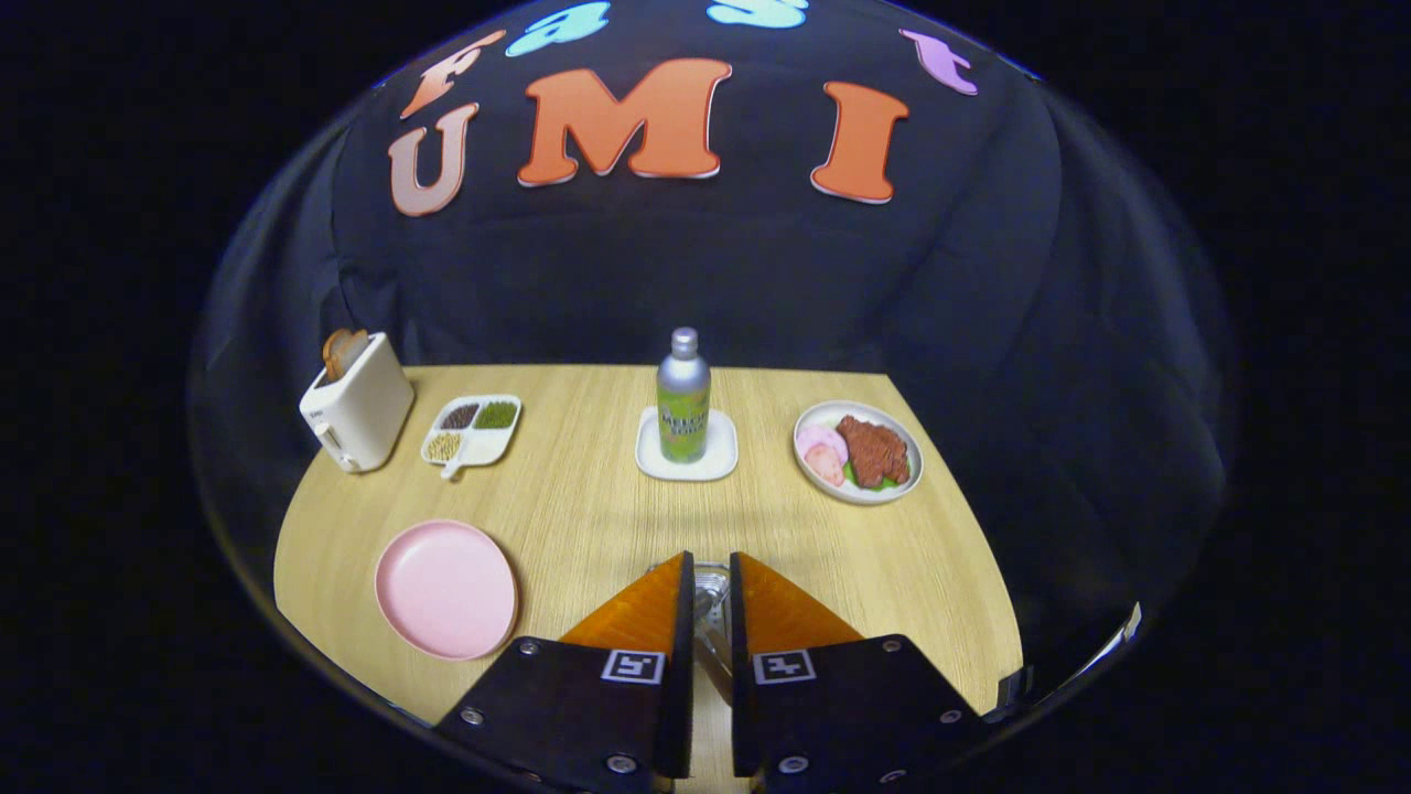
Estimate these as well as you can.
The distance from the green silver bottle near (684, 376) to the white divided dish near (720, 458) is 0.159 metres.
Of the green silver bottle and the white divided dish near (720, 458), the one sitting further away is the white divided dish.
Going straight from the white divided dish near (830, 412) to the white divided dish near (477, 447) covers 0.528 metres.
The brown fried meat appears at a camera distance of 0.444 metres.
